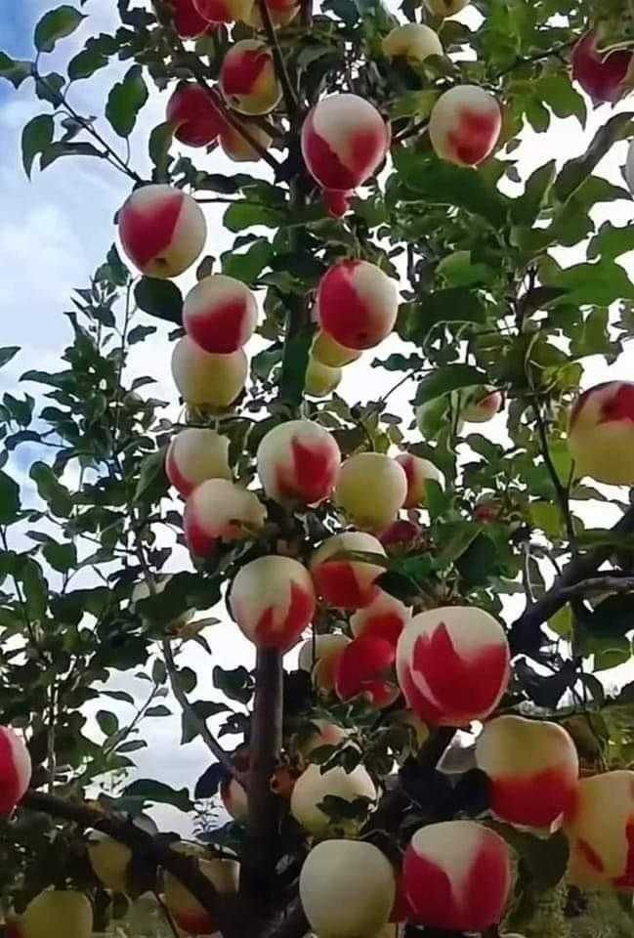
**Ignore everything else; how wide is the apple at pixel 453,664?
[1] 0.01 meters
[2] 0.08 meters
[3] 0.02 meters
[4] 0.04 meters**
2

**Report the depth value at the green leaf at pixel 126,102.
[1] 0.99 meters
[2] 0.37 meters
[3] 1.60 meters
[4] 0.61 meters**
3

